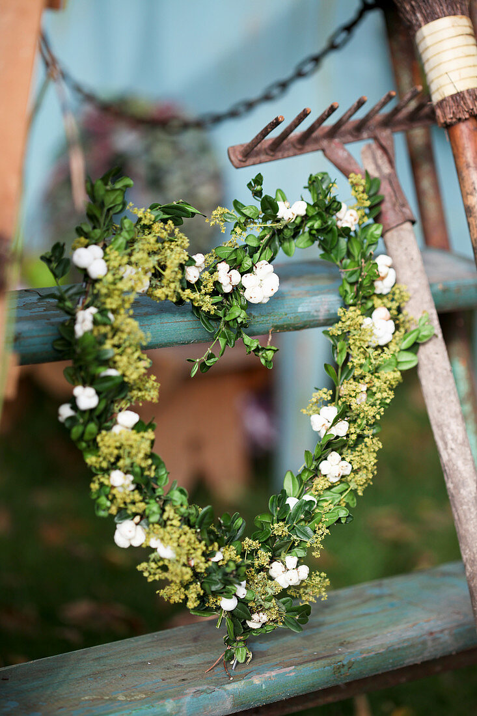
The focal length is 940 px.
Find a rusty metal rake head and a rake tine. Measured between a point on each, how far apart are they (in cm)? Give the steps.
Rusty metal rake head: at (336, 130), depth: about 78.5 cm
Rake tine: at (287, 130), depth: about 73.6 cm
Gap across the image: about 4.4 cm
Depth gap = 78.5 - 73.6 = 4.9 cm
Total distance = sqrt(gap across the image^2 + depth gap^2) = sqrt(4.4^2 + 4.9^2) = 6.6 cm
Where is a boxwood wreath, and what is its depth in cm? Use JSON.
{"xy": [220, 306], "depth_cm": 71.8}
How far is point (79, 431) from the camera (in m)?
0.65
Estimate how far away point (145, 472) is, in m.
0.66
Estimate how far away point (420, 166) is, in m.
1.00
